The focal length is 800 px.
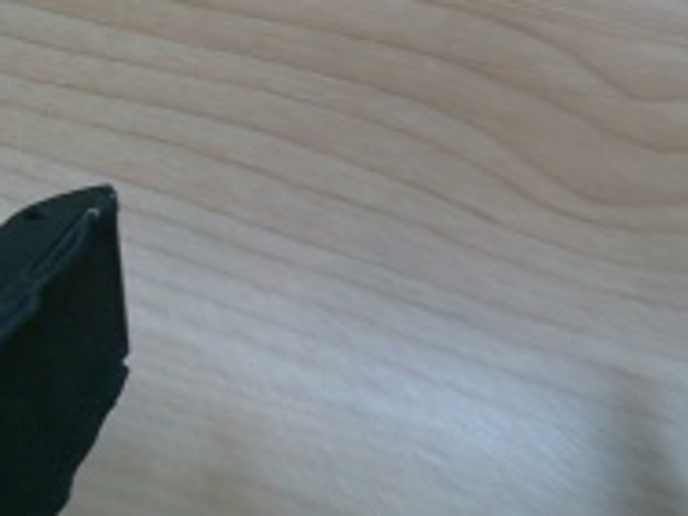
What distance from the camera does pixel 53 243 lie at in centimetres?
8.3

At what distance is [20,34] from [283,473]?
112 mm

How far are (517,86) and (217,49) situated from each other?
0.06 m

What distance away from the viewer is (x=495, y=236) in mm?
139

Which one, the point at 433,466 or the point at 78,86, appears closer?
the point at 433,466

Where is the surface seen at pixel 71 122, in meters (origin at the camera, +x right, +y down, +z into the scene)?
(-0.055, -0.027, 0.158)

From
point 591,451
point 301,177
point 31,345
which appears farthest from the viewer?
point 301,177

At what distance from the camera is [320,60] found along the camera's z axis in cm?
16.0

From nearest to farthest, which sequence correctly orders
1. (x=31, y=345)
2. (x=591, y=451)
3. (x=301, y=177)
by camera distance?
(x=31, y=345), (x=591, y=451), (x=301, y=177)

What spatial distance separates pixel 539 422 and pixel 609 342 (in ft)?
0.06

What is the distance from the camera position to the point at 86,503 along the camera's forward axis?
0.411 feet

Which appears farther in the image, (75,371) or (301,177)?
(301,177)

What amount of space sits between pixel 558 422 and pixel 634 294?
1.02 inches

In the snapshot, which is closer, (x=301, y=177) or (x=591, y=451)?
(x=591, y=451)

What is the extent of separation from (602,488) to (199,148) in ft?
0.30

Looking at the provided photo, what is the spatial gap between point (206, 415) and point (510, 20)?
0.10 meters

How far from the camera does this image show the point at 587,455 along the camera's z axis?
0.12 metres

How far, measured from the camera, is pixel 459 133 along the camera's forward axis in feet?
0.49

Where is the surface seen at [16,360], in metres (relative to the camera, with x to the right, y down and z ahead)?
(-0.029, 0.009, 0.072)

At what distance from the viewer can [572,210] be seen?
0.14 meters

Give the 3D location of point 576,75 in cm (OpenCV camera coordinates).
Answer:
(4.6, -3.6, 15.3)

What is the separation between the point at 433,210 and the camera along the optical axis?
0.469 ft

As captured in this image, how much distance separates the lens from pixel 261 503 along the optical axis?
12.3 cm
